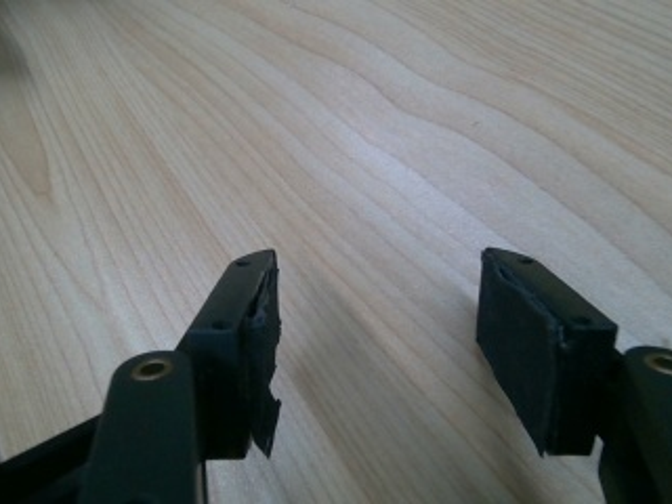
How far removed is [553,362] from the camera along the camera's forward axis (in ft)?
0.22

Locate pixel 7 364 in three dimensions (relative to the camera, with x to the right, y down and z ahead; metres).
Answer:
(-0.093, 0.032, 0.129)

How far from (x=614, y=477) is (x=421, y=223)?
75 mm

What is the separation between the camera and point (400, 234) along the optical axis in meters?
0.12

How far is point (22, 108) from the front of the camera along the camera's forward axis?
17.9cm

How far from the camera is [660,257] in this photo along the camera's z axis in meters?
0.11

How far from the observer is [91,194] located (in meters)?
0.15

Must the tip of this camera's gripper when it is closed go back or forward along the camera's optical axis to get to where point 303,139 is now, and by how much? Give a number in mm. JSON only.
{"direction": "forward", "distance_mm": 34}

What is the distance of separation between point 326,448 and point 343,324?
3.0 centimetres

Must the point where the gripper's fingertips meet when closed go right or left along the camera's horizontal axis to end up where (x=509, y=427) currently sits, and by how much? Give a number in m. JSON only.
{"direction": "right", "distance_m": 0.029}

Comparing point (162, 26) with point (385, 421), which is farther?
point (162, 26)

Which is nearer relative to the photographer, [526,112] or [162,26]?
[526,112]

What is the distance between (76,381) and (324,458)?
71 millimetres

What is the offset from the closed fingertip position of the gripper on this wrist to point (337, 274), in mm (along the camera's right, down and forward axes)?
(-9, -1, 11)

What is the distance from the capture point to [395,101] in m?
0.15

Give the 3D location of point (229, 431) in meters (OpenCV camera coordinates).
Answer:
(-0.016, 0.028, 0.071)

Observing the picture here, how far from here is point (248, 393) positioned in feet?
0.23

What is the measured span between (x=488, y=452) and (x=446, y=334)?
0.03 m

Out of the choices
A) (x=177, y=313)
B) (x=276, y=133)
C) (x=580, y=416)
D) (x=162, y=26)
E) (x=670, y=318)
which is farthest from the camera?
(x=162, y=26)

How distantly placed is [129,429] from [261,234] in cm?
8.3

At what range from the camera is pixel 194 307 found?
12.6 cm

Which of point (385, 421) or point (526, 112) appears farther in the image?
point (526, 112)

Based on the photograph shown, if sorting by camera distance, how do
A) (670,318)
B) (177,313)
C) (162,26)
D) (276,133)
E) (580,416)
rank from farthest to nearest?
(162,26), (276,133), (177,313), (670,318), (580,416)

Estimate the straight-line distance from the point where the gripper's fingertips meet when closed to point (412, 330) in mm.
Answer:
16

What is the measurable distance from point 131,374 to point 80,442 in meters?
0.01

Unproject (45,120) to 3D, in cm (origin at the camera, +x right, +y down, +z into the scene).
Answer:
(-11.0, -5.0, 17.3)

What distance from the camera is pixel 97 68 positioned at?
181 millimetres
